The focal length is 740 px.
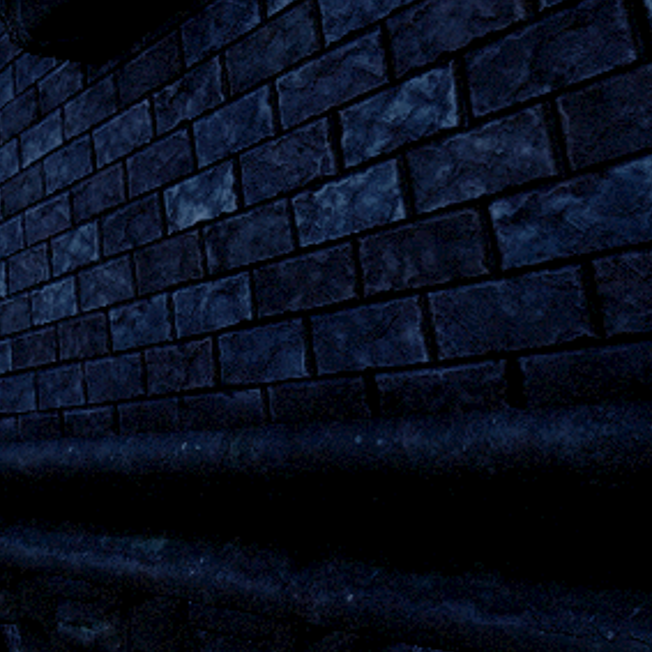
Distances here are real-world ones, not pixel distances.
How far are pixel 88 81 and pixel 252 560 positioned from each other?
1612 millimetres

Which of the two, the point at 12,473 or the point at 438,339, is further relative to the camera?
the point at 12,473

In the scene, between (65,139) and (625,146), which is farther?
(65,139)

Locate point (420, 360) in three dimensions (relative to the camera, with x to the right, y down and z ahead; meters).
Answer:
(0.20, 0.06, 1.56)

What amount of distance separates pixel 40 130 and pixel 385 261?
180cm

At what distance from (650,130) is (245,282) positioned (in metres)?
1.14

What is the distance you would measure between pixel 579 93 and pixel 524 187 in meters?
0.20

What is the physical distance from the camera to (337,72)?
65.0 inches

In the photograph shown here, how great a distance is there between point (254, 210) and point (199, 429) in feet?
2.12

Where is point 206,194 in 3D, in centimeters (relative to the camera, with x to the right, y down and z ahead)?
(-32, -37, 207)

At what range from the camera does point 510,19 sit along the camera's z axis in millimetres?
1294

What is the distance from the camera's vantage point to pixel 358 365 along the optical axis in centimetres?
170

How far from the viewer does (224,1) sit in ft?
6.37

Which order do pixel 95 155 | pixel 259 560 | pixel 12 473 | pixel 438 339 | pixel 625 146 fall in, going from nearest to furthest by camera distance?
pixel 625 146 → pixel 438 339 → pixel 259 560 → pixel 95 155 → pixel 12 473

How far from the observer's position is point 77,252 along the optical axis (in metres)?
2.66

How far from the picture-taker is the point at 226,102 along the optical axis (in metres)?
1.97

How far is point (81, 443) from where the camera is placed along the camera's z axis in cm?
262

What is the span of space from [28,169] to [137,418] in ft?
3.73

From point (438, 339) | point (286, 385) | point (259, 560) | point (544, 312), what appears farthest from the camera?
point (259, 560)

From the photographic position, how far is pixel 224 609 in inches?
94.8

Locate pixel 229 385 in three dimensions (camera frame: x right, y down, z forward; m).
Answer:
(-0.24, 0.14, 2.06)

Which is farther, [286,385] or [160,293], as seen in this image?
[160,293]

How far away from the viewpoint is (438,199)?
4.83 feet
